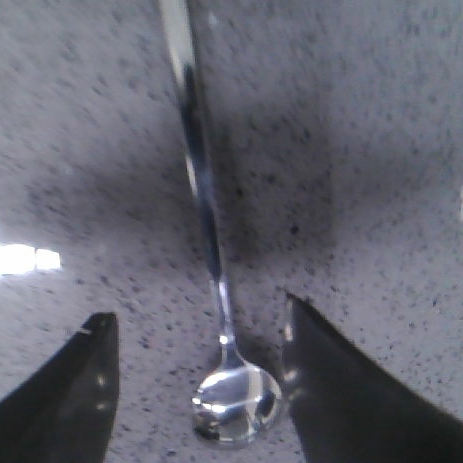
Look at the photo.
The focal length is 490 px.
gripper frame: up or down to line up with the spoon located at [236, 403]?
Down.
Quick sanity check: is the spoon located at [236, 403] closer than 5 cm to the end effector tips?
No.
